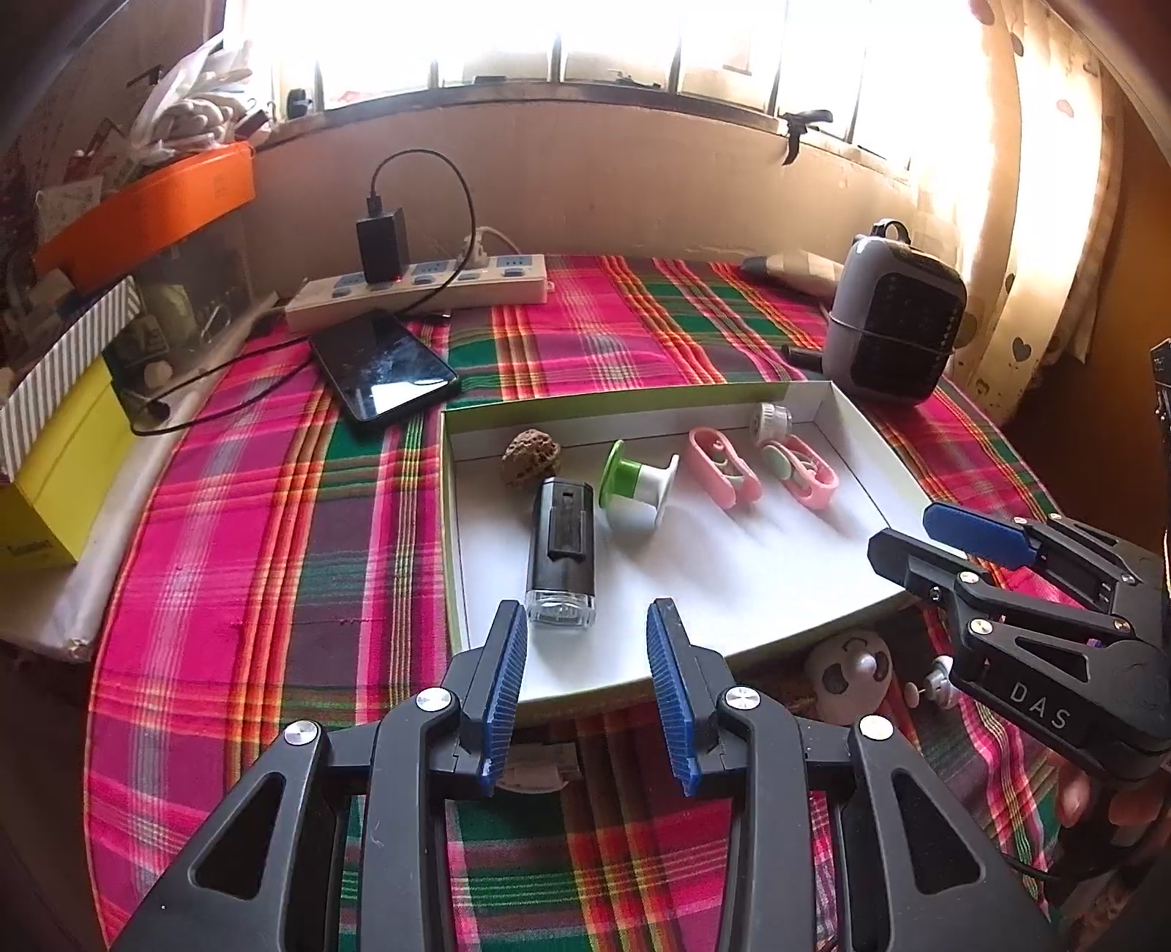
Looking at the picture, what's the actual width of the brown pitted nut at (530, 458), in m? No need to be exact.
0.03

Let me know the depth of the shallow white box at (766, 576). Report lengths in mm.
199

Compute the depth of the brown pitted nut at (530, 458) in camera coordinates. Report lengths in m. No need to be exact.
0.21

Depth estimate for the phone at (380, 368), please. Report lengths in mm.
282

